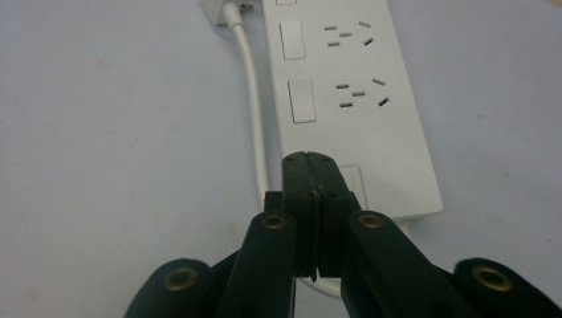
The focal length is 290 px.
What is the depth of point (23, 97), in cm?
20.4
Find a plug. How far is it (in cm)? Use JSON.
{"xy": [215, 13], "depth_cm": 20.7}
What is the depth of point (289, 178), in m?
0.087
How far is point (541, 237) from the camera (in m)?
0.174
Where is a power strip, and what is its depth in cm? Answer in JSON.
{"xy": [347, 117], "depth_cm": 17.0}
